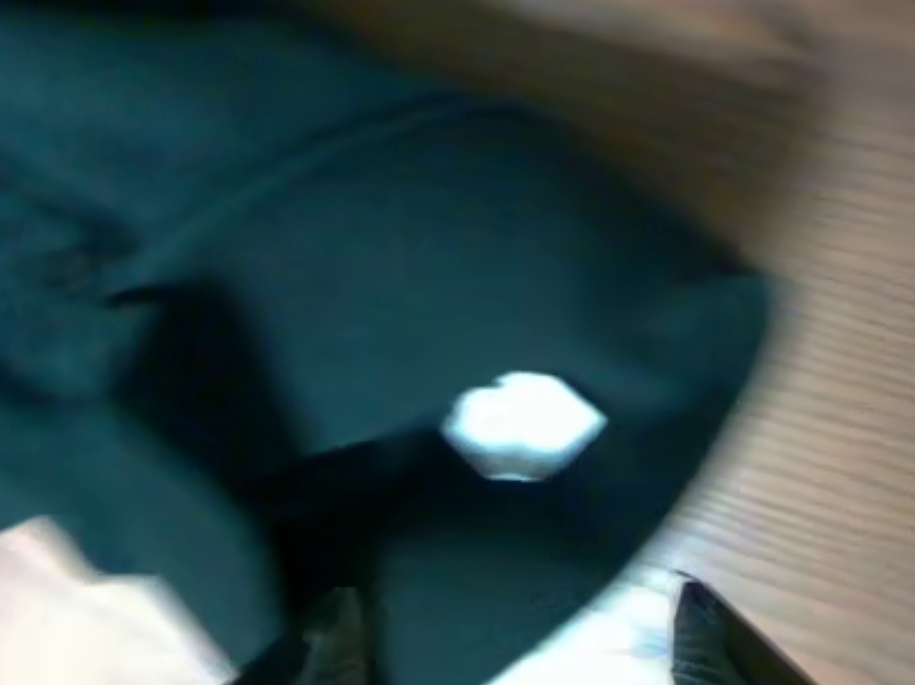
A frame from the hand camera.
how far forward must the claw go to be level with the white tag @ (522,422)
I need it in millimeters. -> Around 121 mm to go.
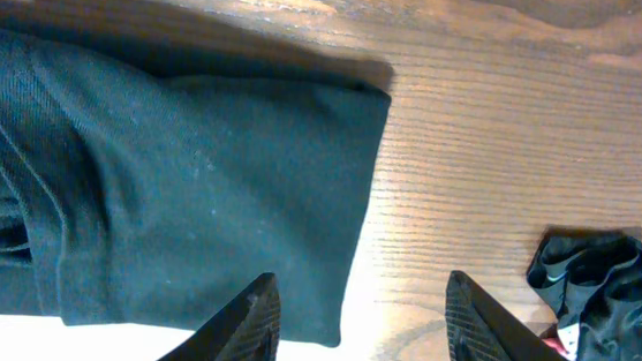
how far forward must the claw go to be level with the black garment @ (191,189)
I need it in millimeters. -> Around 89 mm to go.
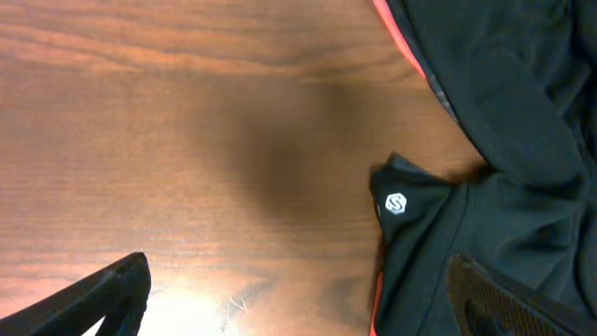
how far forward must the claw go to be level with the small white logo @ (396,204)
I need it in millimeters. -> Around 157 mm to go.
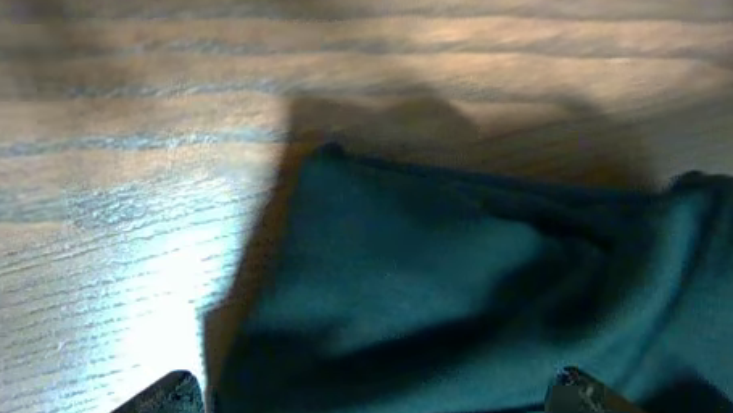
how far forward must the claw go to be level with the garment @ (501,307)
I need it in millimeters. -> Around 66 mm to go.
